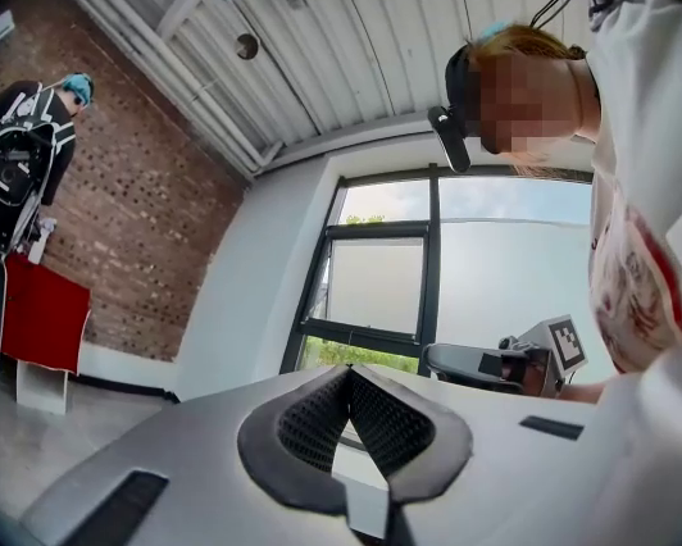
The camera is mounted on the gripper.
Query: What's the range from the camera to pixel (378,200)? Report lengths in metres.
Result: The camera is 1.723 m from pixel (378,200).
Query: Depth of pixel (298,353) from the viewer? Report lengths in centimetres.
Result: Pixel (298,353) sits about 140.2 cm away.
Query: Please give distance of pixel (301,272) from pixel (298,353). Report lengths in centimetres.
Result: 62.7 cm
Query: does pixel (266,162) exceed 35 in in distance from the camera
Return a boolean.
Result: true
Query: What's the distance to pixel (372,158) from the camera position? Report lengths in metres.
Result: About 1.650 m from the camera.
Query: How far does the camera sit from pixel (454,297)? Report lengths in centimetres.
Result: It's roughly 112.5 cm from the lens.
